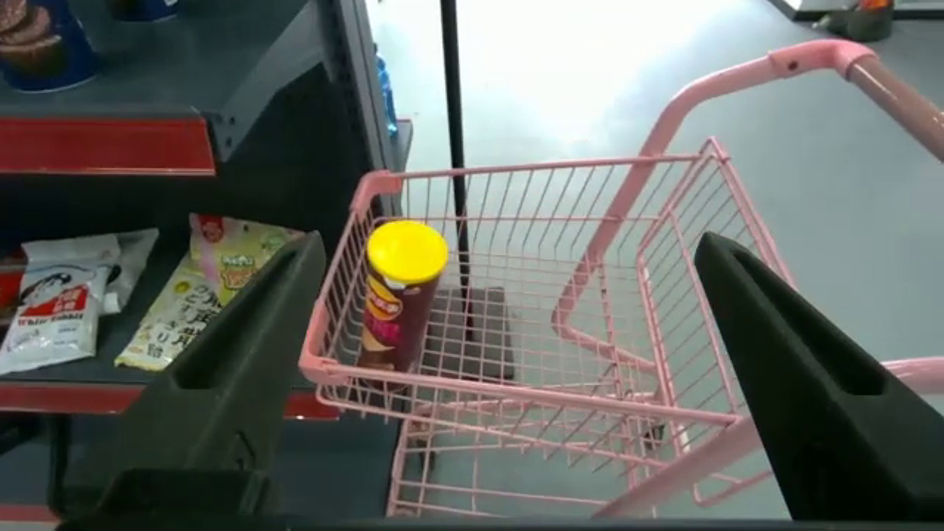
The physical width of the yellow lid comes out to 6.7 cm.
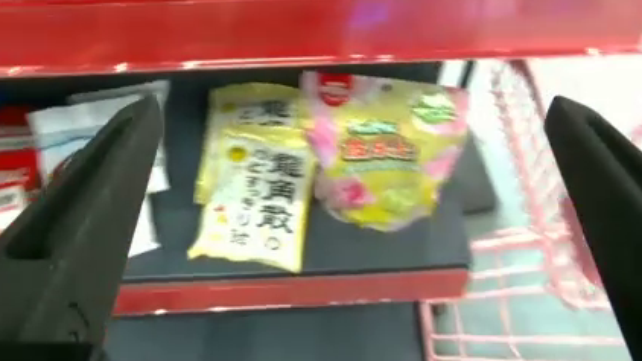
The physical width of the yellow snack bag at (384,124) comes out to 15.1 cm.
